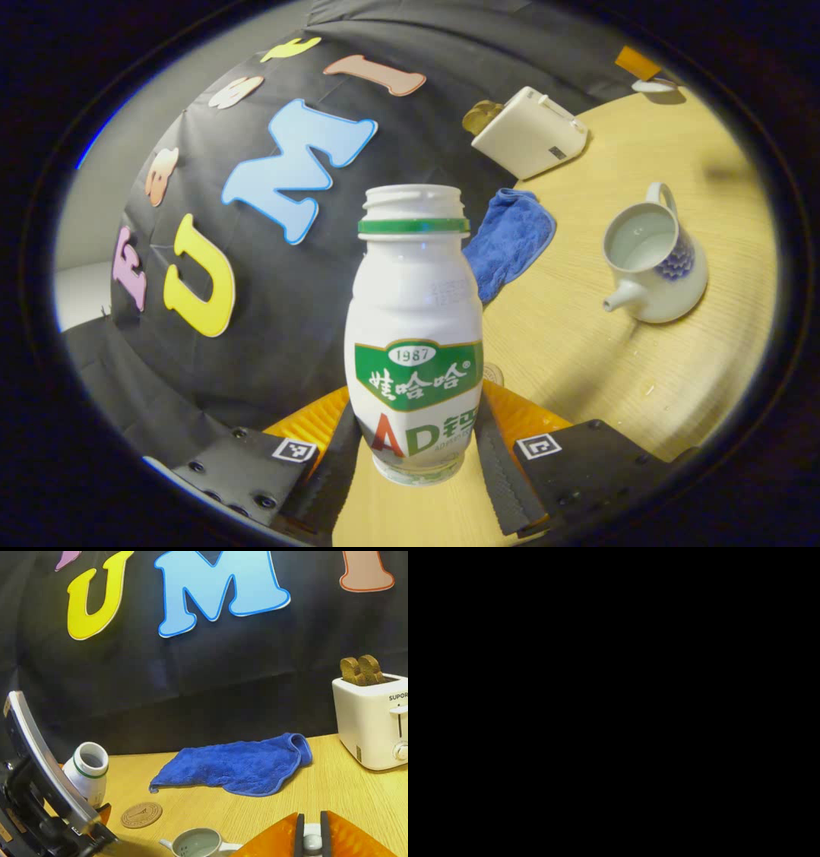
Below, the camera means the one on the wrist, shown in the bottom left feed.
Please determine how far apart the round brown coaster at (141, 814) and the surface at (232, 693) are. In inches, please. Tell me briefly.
Best guess: 16.0 inches.

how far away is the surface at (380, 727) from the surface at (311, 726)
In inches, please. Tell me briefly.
Around 11.8 inches, point to point.

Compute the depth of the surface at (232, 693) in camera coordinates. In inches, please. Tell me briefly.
Roughly 25.9 inches from the viewpoint.

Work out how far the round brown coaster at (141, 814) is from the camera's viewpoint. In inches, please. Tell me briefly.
17.0 inches or so.

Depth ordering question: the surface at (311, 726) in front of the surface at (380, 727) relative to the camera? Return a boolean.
false

